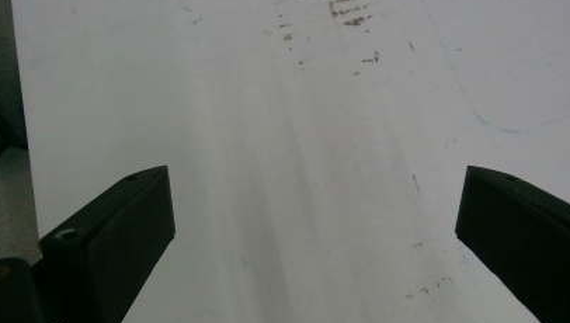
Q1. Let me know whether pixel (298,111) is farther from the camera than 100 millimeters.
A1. Yep.

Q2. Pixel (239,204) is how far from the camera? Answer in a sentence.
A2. Measured from the camera, pixel (239,204) is 195 millimeters away.

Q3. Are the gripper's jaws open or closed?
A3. Open

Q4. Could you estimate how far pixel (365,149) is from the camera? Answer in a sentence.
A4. The camera sees pixel (365,149) at a depth of 210 millimeters.

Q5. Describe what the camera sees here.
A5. A flat, pale surface fills most of the view, with brown scuffs, small dark specks and a thin blue line on it. Two black gripper fingers reach in from the lower left and right. A darker strip of background shows along the left edge.

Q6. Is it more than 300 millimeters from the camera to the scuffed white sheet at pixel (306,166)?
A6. Nope.

